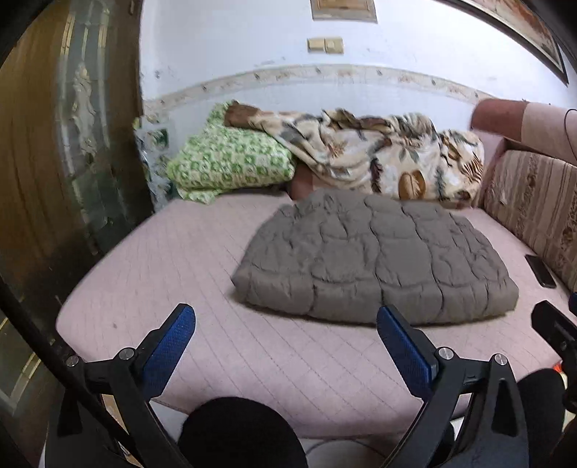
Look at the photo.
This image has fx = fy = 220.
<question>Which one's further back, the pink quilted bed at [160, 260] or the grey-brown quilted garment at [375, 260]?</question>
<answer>the pink quilted bed</answer>
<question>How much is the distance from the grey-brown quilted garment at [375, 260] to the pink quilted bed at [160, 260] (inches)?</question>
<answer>Roughly 19.5 inches.</answer>
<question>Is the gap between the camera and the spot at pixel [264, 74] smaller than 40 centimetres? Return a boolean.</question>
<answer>False</answer>
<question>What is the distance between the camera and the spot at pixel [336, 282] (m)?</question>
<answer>It's about 0.305 metres away.</answer>
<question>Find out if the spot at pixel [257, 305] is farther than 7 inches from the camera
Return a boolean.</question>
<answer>True</answer>
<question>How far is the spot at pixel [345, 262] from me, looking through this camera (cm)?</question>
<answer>That's 32.4 centimetres.</answer>
